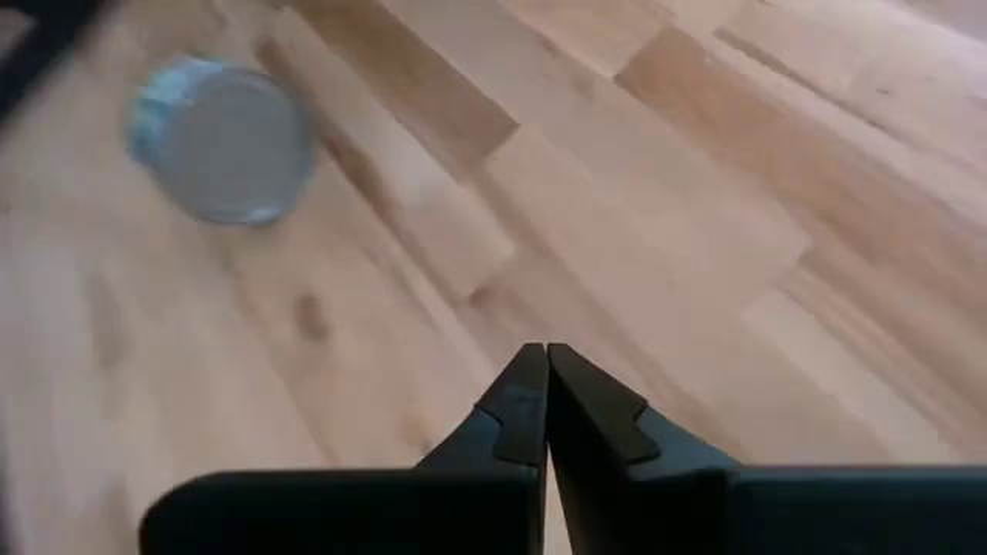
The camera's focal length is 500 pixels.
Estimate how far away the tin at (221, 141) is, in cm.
26.9
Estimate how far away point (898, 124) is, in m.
0.187
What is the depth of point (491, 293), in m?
0.233
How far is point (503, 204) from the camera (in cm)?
24.4
